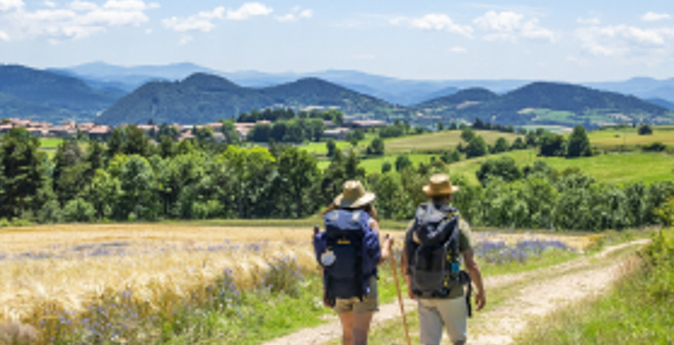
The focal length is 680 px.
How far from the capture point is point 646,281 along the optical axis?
1465 cm

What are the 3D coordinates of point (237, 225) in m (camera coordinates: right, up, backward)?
(-10.33, -5.42, -69.04)

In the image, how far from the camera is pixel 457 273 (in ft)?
26.8

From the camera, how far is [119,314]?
11.5m

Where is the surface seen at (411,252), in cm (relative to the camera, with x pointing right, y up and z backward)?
(81, -93, -831)

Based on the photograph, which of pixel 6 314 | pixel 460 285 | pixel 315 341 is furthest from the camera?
pixel 315 341

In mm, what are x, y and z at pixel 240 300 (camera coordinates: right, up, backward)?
(-2171, -2796, -14890)

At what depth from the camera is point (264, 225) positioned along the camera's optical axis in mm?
68205

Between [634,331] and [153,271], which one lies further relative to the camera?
[153,271]

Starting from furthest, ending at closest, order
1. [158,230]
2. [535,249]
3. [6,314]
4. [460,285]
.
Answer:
[158,230] > [535,249] > [6,314] > [460,285]

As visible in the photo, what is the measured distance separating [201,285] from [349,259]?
6.39 metres

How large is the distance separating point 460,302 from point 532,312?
754cm

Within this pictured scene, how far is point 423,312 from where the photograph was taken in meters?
8.28

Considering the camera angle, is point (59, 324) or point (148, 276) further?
point (148, 276)

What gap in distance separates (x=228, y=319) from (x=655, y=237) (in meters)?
10.6

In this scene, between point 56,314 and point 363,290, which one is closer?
point 363,290

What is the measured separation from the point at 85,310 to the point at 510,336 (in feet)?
24.0

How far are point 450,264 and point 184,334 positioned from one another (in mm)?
6098

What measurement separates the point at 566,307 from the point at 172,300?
761cm

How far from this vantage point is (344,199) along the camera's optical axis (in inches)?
348

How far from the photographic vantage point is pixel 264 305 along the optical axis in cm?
1512

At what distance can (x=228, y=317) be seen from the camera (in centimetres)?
1385

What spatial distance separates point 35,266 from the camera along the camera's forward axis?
55.0 ft
